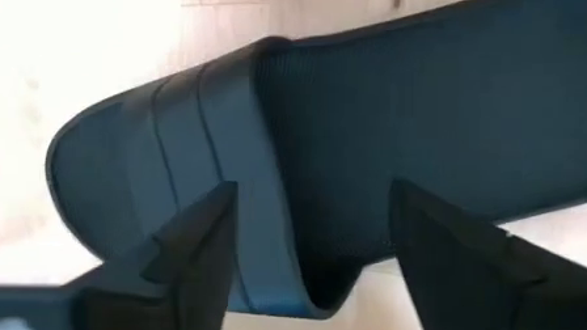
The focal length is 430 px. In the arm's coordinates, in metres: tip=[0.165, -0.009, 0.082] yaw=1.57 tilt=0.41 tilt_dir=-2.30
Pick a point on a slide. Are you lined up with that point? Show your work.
Slide: pixel (376, 123)
Where the gripper would land: (347, 158)
Gap right in the picture ≈ 0.011 m
Gap up in the picture ≈ 0.014 m
Picture right, in the arm's axes = (cos(yaw), sin(yaw)) = (cos(1.57), sin(1.57)) = (0.001, 1.000)
Picture up, in the arm's axes = (-sin(yaw), cos(yaw)) = (-1.000, 0.001)
Move = gap right * picture right + gap up * picture up = 0.011 * (0.001, 1.000) + 0.014 * (-1.000, 0.001) = (-0.014, 0.011) m
Goal = tip + move = (0.165, -0.009) + (-0.014, 0.011) = (0.151, 0.002) m
Length of the move = sqrt((-0.014)^2 + 0.011^2) = 0.018 m
Lined up (within 0.02 m)? 0.018 < 0.02, so yes
